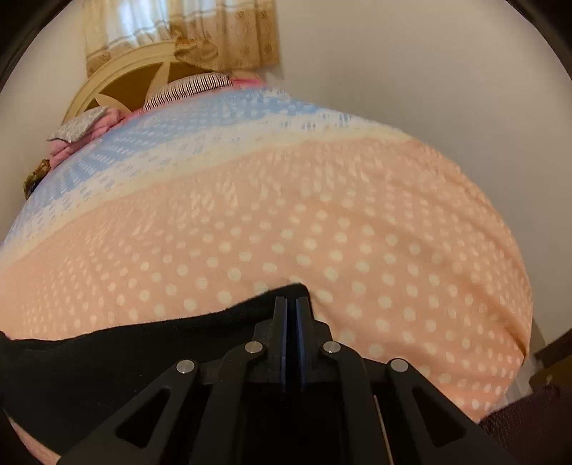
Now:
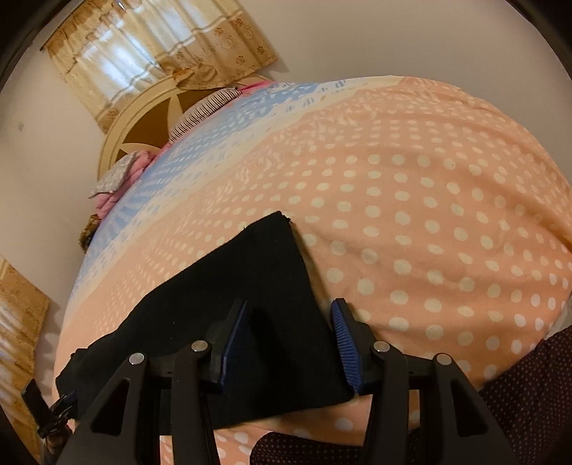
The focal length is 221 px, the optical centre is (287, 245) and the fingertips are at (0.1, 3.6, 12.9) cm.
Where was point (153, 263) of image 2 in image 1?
[100, 269]
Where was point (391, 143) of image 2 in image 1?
[407, 225]
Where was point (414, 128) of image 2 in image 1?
[426, 211]
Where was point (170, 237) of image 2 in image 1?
[125, 238]
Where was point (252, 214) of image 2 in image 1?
[248, 261]
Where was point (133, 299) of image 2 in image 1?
[71, 307]
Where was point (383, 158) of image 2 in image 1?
[400, 242]
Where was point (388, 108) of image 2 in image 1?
[401, 174]
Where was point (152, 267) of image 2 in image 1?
[99, 274]
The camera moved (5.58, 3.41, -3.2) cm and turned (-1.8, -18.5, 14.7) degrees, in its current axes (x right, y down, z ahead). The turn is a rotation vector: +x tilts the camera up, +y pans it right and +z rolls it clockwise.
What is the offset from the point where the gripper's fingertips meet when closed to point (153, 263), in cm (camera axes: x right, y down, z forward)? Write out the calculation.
Match in image 1: (100, 269)
Lens distortion: too large to triangulate
Depth by eye: about 24.4 cm
Right of the camera: about -17.3 cm
Down from the camera: about 2.4 cm
From the fingertips = (right, down, depth) - fingertips = (-17.3, 2.4, 24.4) - (0.1, 3.6, 12.9) = (-17.4, -1.2, 11.5) cm
Between the fingers? no
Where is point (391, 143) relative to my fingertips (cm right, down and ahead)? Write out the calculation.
Match in image 1: (407, 225)
Lens distortion: large, but it mostly cancels out here
Without the rotation = (407, 225) rotated by (1.8, 18.5, -14.7) degrees = (510, 162)
Parallax in x = 510 - 391 = 119 px
Pixels from centre = 510 - 287 = 223 px
Depth = (focal length * move right - pixels from centre * move ahead) / parallax = (221 * 5.58 - 223 * (-3.2)) / 119 = (1233.18 - (-713.6)) / 119 = 1946.78 / 119 = 16.4 cm
Right of the camera: about 9.2 cm
Down from the camera: about -9.0 cm
From the fingertips = (right, down, depth) - fingertips = (9.2, -9.0, 16.4) - (0.1, 3.6, 12.9) = (9.1, -12.6, 3.5) cm
Between the fingers? no
